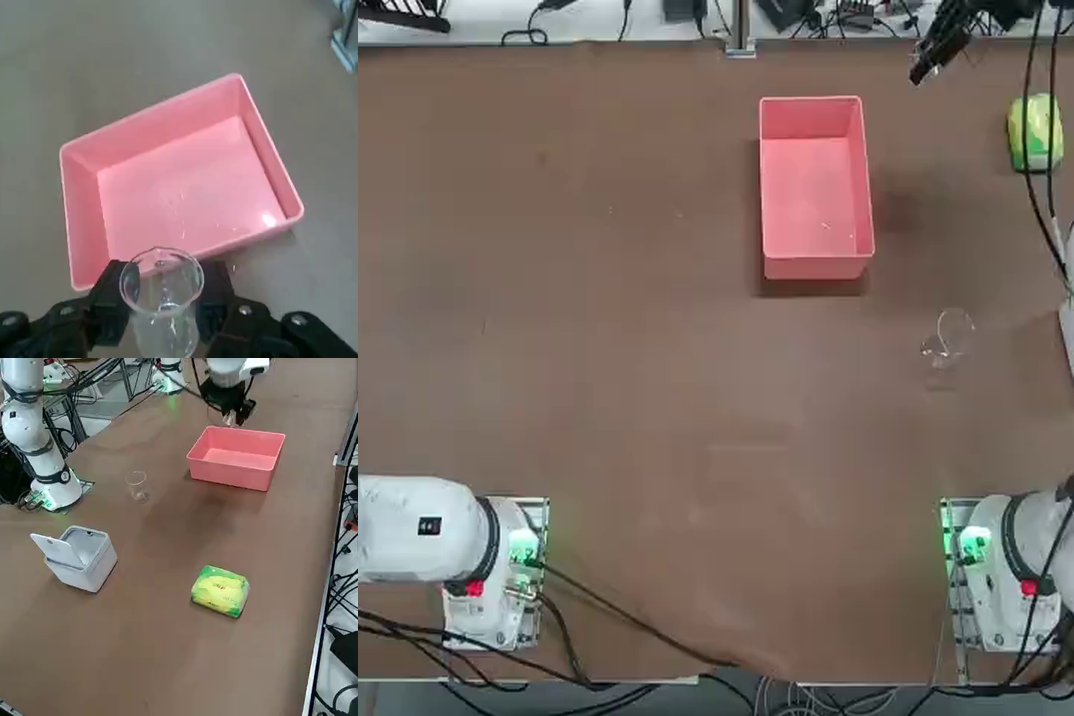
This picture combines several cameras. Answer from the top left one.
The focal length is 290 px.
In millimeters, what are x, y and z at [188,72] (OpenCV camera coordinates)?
(20, -222, 599)

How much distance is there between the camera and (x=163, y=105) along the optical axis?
45.8 centimetres

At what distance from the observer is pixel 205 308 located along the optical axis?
0.357 ft

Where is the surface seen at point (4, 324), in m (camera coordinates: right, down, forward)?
(-0.054, 0.045, 0.090)

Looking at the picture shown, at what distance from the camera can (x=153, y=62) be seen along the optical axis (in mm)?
636

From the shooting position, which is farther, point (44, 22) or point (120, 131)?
point (44, 22)

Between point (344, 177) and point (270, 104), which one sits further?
point (270, 104)

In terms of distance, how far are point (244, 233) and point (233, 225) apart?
0.02 metres

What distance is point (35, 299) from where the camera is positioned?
0.52 metres

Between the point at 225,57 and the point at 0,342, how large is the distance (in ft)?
1.96

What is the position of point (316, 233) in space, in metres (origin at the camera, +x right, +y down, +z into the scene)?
(0.204, 0.080, 0.421)

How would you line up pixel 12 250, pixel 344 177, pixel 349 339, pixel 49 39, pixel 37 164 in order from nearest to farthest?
pixel 349 339
pixel 344 177
pixel 12 250
pixel 37 164
pixel 49 39

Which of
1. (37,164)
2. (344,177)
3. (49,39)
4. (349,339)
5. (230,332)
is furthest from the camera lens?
(49,39)

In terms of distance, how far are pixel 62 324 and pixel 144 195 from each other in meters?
0.43

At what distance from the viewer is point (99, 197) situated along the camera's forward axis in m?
0.54

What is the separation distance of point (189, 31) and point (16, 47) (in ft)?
1.63

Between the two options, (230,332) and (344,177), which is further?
(344,177)

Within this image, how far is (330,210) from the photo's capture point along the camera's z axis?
0.43 meters

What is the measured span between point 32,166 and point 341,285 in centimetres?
61.7

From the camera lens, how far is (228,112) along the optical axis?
1.674 feet

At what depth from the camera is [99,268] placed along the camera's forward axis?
45.7cm

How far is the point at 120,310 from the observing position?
0.11 m

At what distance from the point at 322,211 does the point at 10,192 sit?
60.7 cm
